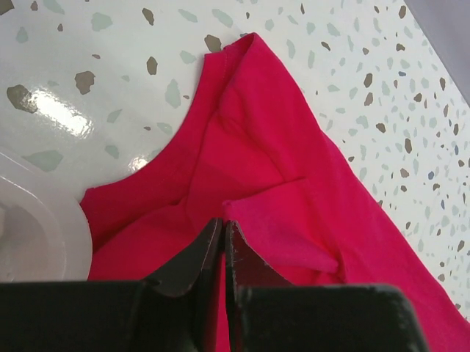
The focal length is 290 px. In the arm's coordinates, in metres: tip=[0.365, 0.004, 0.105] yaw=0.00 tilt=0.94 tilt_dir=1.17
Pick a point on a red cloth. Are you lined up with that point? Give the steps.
Red cloth: at (250, 159)
Where the gripper would land if lowered vertically: (176, 208)
Offset right in the image: about 0.068 m
Offset up in the image: about 0.041 m
Image right, in the arm's axes = (cos(yaw), sin(yaw)) = (cos(0.00), sin(0.00)) = (1.000, 0.000)
Image up, in the arm's axes = (-sin(yaw), cos(yaw)) = (0.000, 1.000)
Move = offset right * image right + offset up * image up = 0.068 * (1.000, 0.000) + 0.041 * (0.000, 1.000) = (0.068, 0.041) m
New position = tip + move = (0.365, 0.004) + (0.068, 0.041) = (0.433, 0.045) m
Distance to move = sqrt(0.068^2 + 0.041^2) = 0.079 m
Lined up (within 0.02 m)? 0.079 >= 0.02, so no
